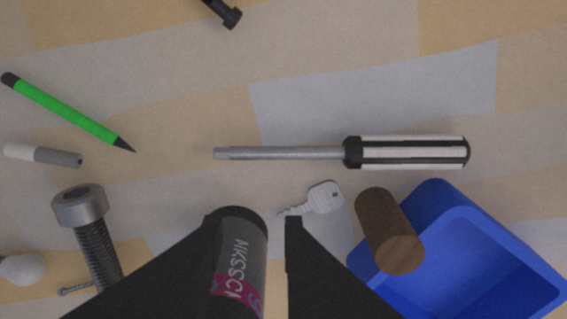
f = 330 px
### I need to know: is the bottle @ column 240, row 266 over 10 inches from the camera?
no

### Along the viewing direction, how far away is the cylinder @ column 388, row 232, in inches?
~7.3 inches

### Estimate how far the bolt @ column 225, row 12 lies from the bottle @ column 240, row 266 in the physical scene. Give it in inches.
~5.5 inches

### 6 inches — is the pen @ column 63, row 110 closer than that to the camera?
no

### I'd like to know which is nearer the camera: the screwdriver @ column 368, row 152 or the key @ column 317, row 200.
the screwdriver

